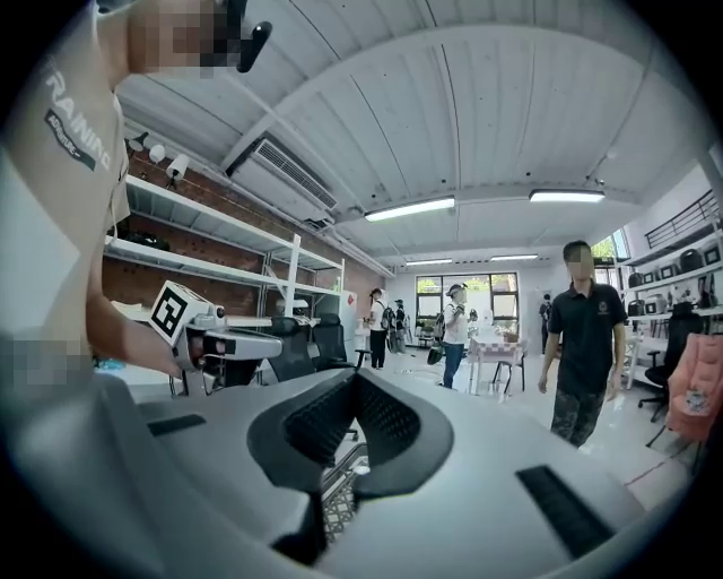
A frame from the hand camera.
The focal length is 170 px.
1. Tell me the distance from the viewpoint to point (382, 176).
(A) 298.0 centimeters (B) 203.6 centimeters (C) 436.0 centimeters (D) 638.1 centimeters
B
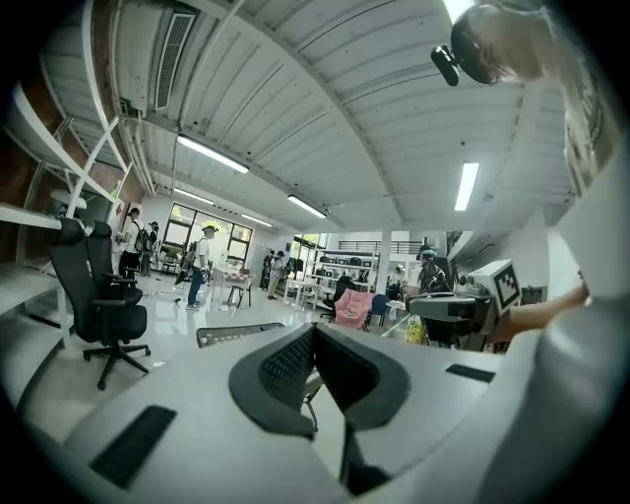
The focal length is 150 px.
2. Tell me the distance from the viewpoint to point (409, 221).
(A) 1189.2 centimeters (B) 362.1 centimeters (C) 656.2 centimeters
B
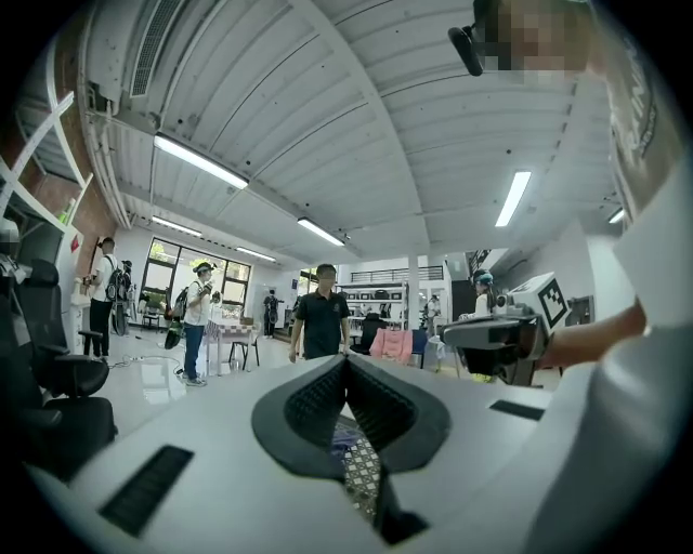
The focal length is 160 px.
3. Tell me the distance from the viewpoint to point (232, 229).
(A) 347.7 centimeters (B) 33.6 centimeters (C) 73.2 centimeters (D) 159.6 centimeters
A
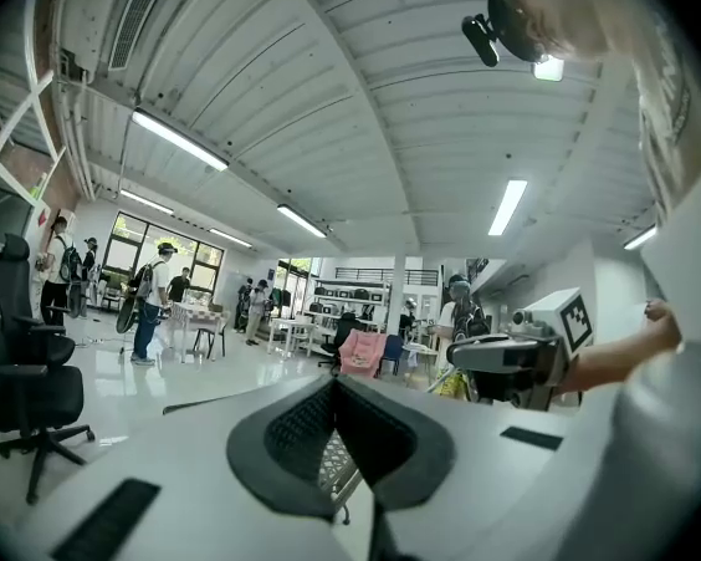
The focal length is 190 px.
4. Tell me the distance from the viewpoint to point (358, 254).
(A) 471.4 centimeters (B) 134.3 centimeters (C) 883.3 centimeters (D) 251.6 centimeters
A
